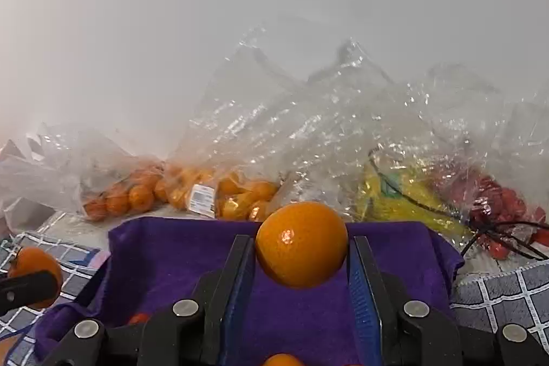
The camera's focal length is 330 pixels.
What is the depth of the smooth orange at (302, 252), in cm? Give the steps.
Actual size ~ 3.1 cm
Edges: (297, 202), (307, 288)
Size in the image = sqrt((307 - 297)**2 + (288 - 202)**2) = 87 px
Depth = focal length * actual size / size in the image = 330 * 3.1 / 87 = 11.8 cm
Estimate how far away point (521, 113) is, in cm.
38.3
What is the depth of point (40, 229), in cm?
42.3
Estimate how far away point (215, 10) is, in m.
0.421
